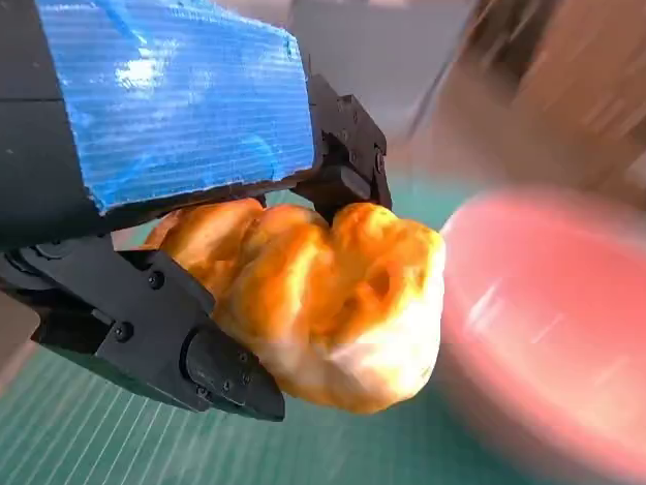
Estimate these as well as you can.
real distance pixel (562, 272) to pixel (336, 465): 231 mm
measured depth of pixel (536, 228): 329 mm
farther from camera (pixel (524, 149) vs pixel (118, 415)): pixel (524, 149)
